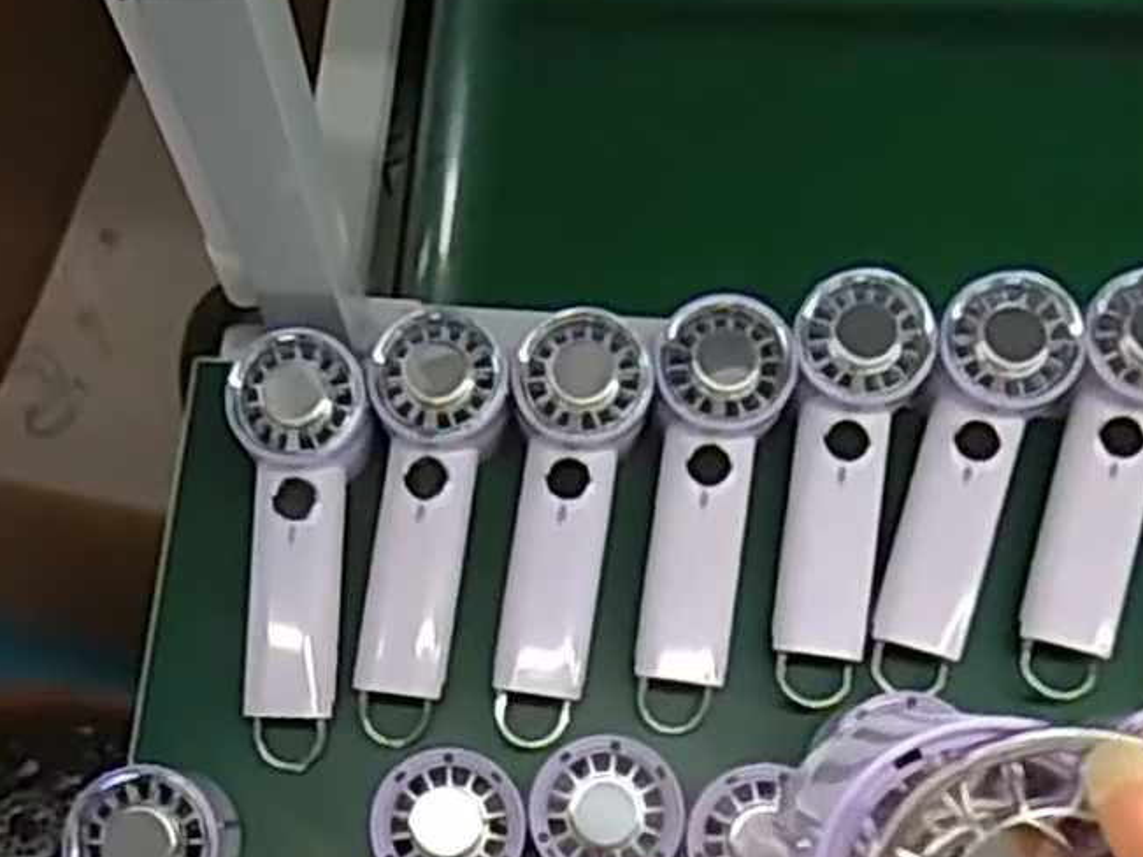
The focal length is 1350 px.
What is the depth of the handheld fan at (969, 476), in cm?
61.4
